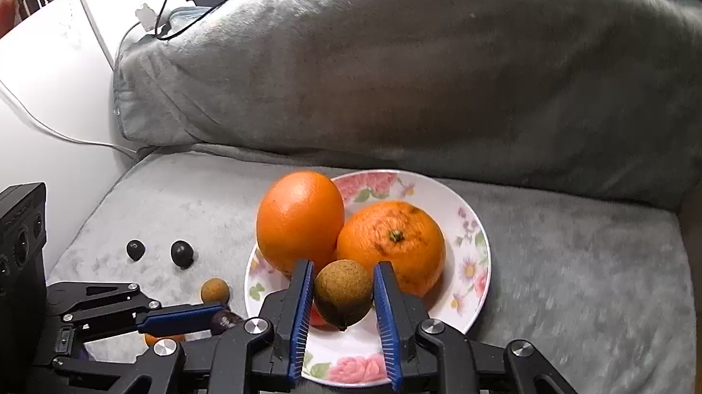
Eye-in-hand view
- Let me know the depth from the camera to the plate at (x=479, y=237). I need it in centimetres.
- 19.5 cm
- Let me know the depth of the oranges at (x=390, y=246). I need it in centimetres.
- 17.5 cm
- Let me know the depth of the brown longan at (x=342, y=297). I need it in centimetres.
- 11.9 cm
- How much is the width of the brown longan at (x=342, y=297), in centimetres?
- 2.8 cm
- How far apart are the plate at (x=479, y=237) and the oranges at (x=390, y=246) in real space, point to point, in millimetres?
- 71 mm
